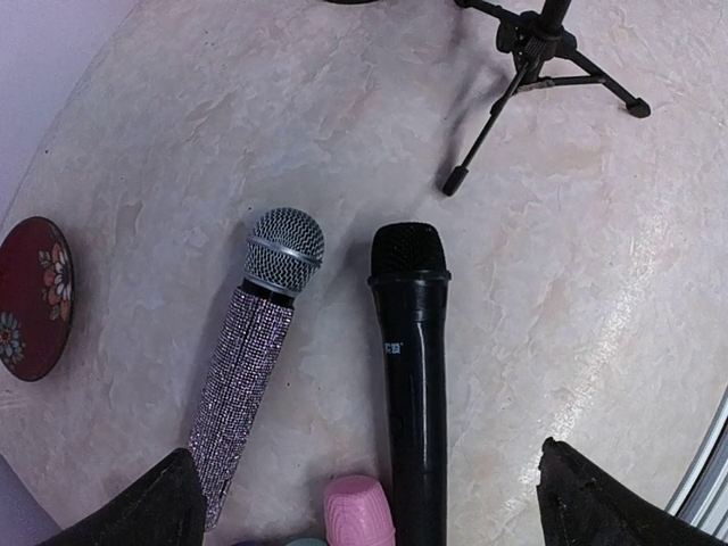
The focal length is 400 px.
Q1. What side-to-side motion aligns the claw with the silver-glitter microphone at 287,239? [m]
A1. Left: 0.046 metres

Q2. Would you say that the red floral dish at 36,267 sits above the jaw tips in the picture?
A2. Yes

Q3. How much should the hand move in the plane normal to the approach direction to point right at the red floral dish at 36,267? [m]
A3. Left: 0.323 metres, then down: 0.041 metres

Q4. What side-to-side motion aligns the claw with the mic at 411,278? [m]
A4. Right: 0.025 metres

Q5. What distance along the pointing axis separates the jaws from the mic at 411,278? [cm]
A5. ~13.3 centimetres

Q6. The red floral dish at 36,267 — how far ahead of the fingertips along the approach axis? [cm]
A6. ~21.5 centimetres

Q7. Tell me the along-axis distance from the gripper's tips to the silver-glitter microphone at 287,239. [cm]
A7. ~15.5 centimetres

